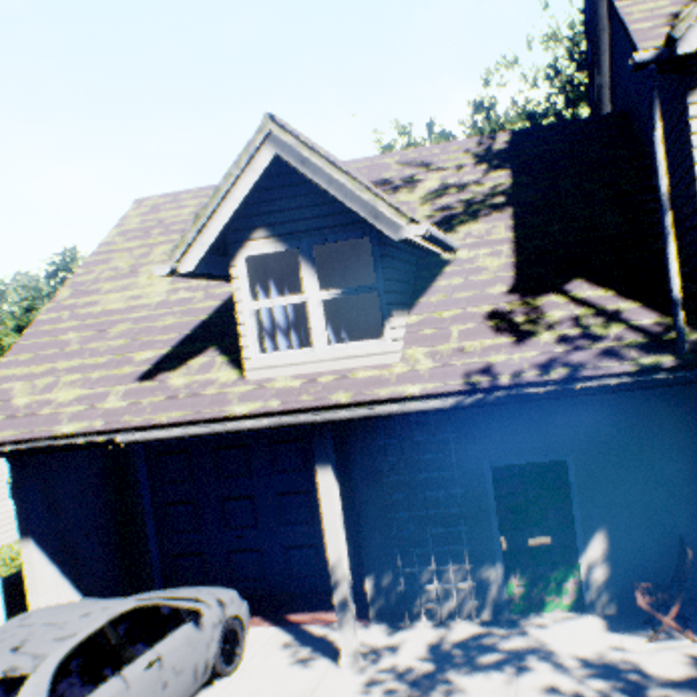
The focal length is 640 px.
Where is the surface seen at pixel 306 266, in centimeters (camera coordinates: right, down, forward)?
(-49, -107, 853)

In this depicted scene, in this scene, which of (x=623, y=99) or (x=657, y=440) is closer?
(x=657, y=440)

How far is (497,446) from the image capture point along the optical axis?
8868 millimetres

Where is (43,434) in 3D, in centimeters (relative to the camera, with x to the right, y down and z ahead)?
(-398, 115, 939)

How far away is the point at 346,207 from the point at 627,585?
6.36 metres

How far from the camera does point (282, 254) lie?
29.3 feet

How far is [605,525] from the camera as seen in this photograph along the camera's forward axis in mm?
8431

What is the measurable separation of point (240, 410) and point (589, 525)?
4.95m

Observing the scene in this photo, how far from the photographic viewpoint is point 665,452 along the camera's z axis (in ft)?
26.6

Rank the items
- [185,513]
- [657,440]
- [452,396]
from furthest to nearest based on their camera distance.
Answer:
[185,513] > [657,440] > [452,396]

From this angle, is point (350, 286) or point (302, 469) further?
point (302, 469)

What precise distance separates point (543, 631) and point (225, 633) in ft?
14.1

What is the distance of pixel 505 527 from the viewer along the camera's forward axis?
8.94 metres

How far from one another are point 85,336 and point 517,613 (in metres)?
7.94

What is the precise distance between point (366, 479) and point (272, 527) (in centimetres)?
279

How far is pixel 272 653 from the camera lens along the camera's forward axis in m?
9.28

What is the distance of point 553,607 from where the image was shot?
8.78 metres

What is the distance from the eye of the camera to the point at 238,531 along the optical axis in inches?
462

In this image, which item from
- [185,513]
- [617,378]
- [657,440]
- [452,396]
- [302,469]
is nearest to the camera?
[617,378]

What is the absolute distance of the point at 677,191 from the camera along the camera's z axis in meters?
7.82

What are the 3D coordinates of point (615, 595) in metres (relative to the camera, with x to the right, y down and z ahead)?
(3.70, 3.42, 8.43)

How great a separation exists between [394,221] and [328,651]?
5876 millimetres

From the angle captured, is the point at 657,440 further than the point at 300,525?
No
